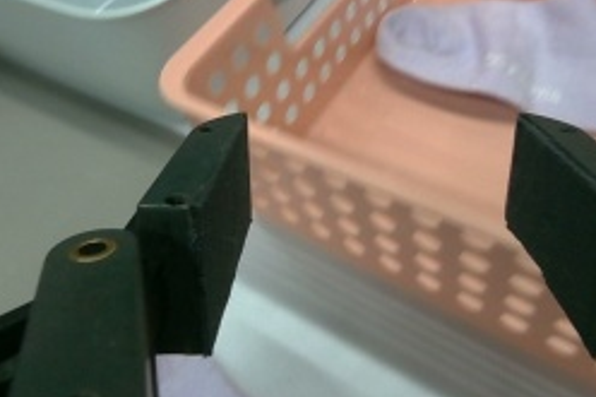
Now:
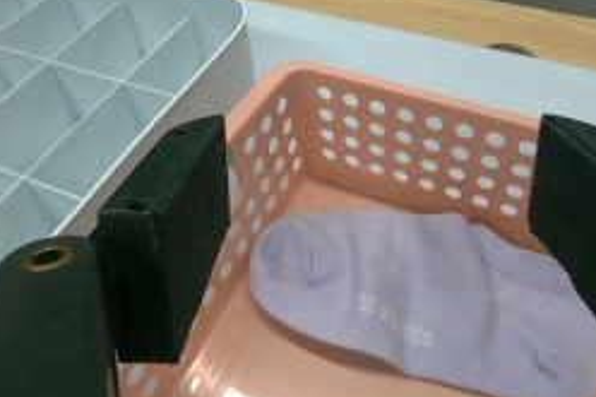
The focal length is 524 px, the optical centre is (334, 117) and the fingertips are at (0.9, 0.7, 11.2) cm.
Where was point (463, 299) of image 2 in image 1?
[593, 61]
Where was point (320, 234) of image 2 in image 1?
[444, 18]
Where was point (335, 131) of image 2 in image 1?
out of view
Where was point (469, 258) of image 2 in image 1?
out of view
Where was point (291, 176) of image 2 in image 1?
out of view
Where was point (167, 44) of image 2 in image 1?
out of view
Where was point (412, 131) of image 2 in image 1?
out of view
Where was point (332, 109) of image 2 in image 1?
out of view
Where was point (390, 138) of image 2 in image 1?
out of view
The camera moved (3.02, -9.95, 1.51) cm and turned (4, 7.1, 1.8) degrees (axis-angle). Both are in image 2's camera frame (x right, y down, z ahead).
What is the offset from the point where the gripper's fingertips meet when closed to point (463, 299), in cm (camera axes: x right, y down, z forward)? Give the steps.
Same point in image 1: (593, 61)
Lens distortion: small
With the camera's turn undone = (593, 61) rotated by (-4, -7.1, -1.8) degrees = (514, 93)
Parallax in y = 93 - 299 = -206 px
Pixels from centre = 93 - 117 = -24 px
Depth = (focal length × move down - pixels from centre × move ahead) / parallax = (524 × (-9.95) - (-24) × 1.51) / (-206) = (-5213.8 - (-36.24)) / (-206) = -5177.56 / (-206) = 25.1 cm
Right of the camera = (x - centre x) × depth / focal length = (463 - 334) × 25.1 / 524 = 6.2 cm
Down from the camera = (y - centre y) × depth / focal length = (299 - 117) × 25.1 / 524 = 8.7 cm
Offset = (right, down, depth) - fingertips = (6.2, 8.7, 25.1) - (0.9, 0.7, 11.2) = (5.3, 8.0, 13.9) cm
Would closing now pinch that exact spot? no
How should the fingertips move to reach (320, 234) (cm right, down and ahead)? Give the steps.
Same point in image 1: (444, 18)
Lens distortion: small
With the camera's turn undone = (444, 18) rotated by (-4, -7.1, -1.8) degrees = (374, 55)
Parallax in y = 55 - 234 = -179 px
Pixels from centre = 55 - 117 = -62 px
Depth = (focal length × move down - pixels from centre × move ahead) / parallax = (524 × (-9.95) - (-62) × 1.51) / (-179) = (-5213.8 - (-93.62)) / (-179) = -5120.18 / (-179) = 28.6 cm
Right of the camera = (x - centre x) × depth / focal length = (320 - 334) × 28.6 / 524 = -0.8 cm
Down from the camera = (y - centre y) × depth / focal length = (234 - 117) × 28.6 / 524 = 6.4 cm
Offset = (right, down, depth) - fingertips = (-0.8, 6.4, 28.6) - (0.9, 0.7, 11.2) = (-1.7, 5.7, 17.4) cm
Would closing now pinch that exact spot? no
